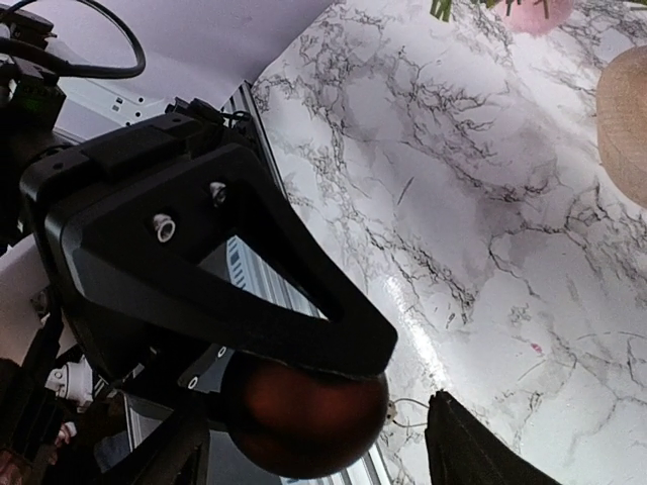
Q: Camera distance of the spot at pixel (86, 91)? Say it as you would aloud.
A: three hundred thirty-five millimetres
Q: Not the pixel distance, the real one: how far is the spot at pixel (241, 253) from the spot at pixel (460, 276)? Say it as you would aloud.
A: two hundred ninety-four millimetres
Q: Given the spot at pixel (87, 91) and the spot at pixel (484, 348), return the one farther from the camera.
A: the spot at pixel (87, 91)
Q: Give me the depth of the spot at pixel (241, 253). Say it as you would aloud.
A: four hundred fifty-six millimetres
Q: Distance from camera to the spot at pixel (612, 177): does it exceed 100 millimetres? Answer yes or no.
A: yes
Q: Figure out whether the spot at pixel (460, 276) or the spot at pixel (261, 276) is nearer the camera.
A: the spot at pixel (460, 276)
